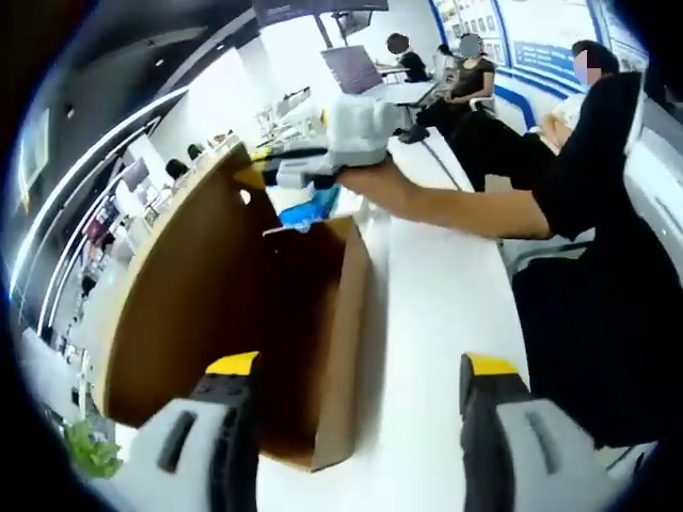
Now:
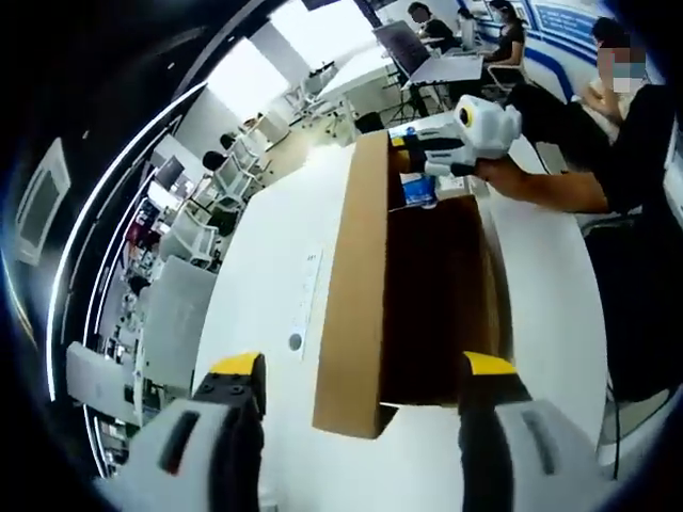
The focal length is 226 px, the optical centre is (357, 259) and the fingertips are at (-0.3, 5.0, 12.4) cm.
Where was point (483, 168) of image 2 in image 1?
[351, 177]
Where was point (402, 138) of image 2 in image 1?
[269, 150]
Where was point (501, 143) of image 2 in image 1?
[362, 141]
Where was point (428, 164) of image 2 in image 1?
[279, 175]
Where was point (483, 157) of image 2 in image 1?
[348, 163]
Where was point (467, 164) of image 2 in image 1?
[322, 172]
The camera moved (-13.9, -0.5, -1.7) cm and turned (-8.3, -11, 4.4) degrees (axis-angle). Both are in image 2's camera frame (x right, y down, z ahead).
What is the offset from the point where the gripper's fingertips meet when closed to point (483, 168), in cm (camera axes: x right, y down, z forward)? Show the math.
Match in image 1: (351, 177)
Lens distortion: too large to triangulate
Estimated depth ~ 24.3 cm
Right of the camera ~ 16.6 cm
Down from the camera ~ -11.9 cm
Offset = (right, down, depth) - fingertips = (16.6, -11.9, 24.3) - (-0.3, 5.0, 12.4) = (16.9, -16.9, 11.9) cm
Between the fingers? no
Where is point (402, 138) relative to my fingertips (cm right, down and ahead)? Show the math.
Match in image 1: (269, 150)
Lens distortion: too large to triangulate
Estimated depth ~ 26.9 cm
Right of the camera ~ 6.2 cm
Down from the camera ~ -16.4 cm
Offset = (right, down, depth) - fingertips = (6.2, -16.4, 26.9) - (-0.3, 5.0, 12.4) = (6.5, -21.4, 14.5) cm
Between the fingers? no
